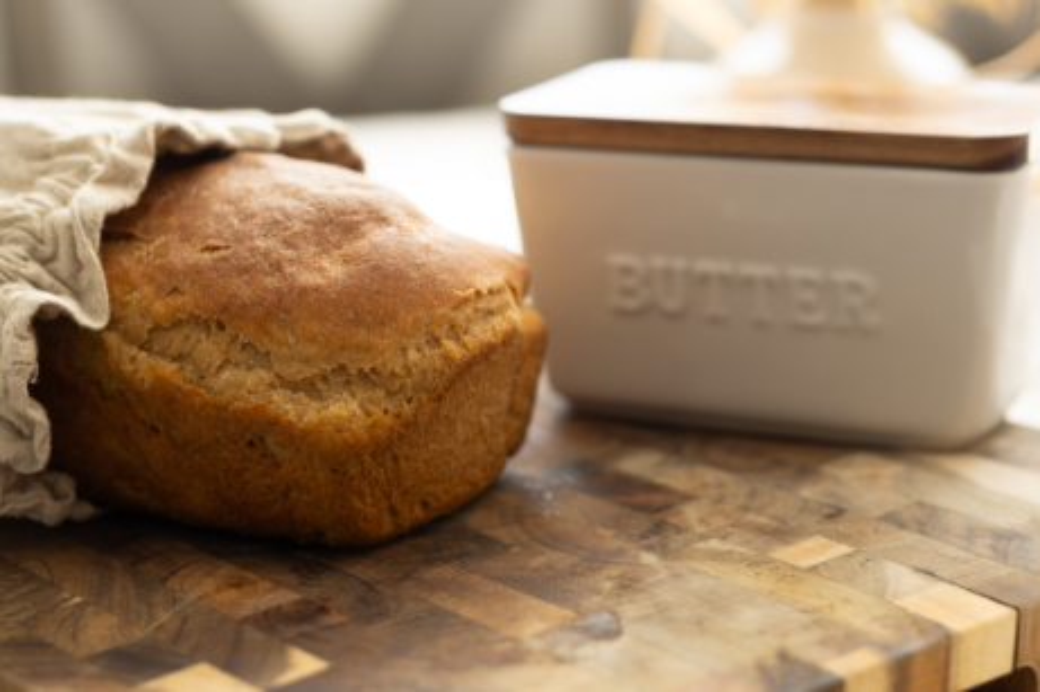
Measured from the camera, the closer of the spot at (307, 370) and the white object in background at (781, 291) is the spot at (307, 370).
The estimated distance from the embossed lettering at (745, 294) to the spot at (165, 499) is 17.7 centimetres.
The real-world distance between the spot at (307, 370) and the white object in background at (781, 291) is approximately 15.0 centimetres.
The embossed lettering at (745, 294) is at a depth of 54.3 centimetres.
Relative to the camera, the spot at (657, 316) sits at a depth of 55.7 centimetres.
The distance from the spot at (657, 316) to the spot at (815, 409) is 5.4 centimetres.
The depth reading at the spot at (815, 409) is 54.8 centimetres.
